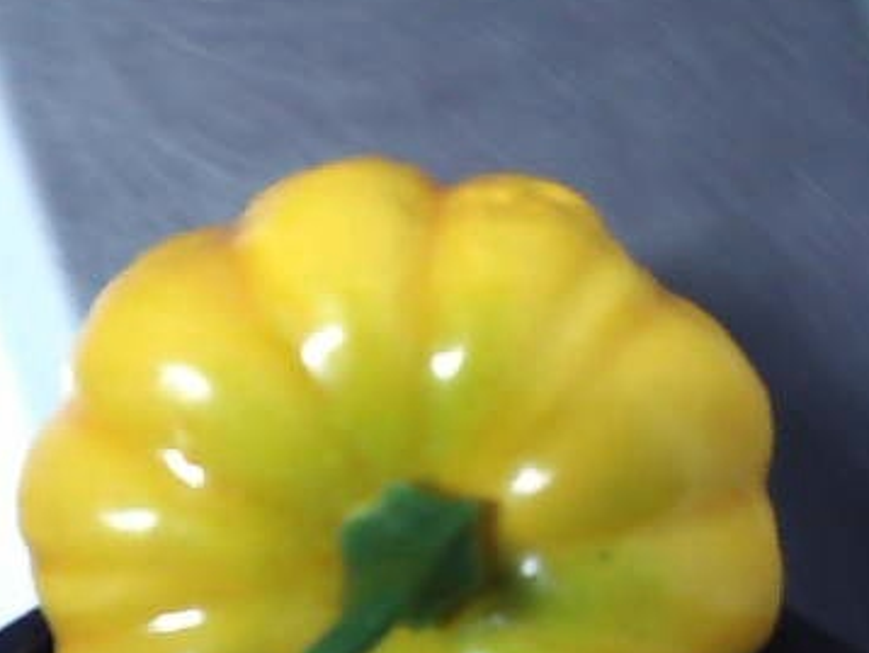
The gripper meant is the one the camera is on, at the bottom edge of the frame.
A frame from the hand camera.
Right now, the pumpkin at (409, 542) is 3.3 cm from the gripper tips.
